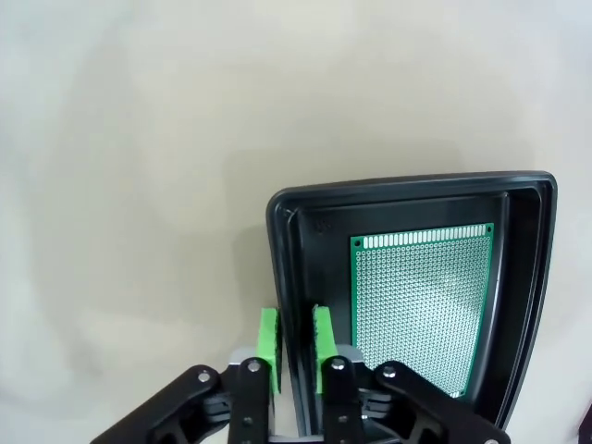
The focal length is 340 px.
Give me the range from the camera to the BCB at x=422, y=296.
0.16 m.
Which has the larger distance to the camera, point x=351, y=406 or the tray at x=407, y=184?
The tray at x=407, y=184.
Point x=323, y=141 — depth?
0.14 m.
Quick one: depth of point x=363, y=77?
0.14 m.
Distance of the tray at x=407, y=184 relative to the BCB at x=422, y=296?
0.07 m.
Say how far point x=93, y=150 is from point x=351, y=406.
0.15 m.
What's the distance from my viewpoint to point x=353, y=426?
0.08 m.
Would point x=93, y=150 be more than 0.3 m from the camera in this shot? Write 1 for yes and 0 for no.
0
